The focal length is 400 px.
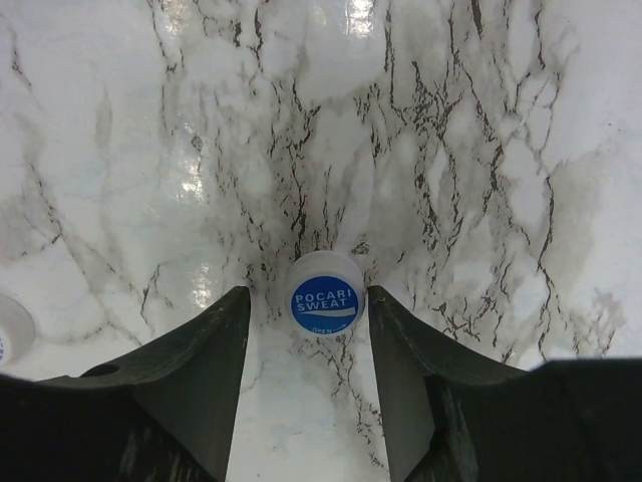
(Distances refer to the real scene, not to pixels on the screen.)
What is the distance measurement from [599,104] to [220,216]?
13.6 centimetres

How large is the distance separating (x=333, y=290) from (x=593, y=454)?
0.11 metres

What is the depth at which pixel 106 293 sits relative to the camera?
0.516 feet

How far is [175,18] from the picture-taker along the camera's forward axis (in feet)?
0.39

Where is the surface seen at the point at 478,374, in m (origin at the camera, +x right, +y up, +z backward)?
(0.027, -0.023, -0.068)

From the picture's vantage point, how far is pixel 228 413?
0.376 feet

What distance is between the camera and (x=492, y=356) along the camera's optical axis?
6.68 inches

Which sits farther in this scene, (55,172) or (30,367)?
(30,367)

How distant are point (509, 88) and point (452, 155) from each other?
0.03 m

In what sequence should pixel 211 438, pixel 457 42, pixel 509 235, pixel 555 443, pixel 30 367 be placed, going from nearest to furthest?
pixel 555 443, pixel 211 438, pixel 457 42, pixel 509 235, pixel 30 367

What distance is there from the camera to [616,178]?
0.14m

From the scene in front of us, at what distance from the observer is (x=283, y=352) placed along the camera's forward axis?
0.17 meters

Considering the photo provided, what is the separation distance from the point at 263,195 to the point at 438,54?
74 mm

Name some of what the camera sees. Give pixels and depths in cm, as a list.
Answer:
- blue-topped cap (324,294): 13.5 cm
- whitish cap (8,331): 16.4 cm

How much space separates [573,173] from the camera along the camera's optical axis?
139 mm

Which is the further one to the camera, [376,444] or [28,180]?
[376,444]

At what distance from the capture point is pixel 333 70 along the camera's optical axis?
0.413ft

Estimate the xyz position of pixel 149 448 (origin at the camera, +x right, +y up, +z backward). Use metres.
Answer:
(-0.029, -0.034, -0.066)
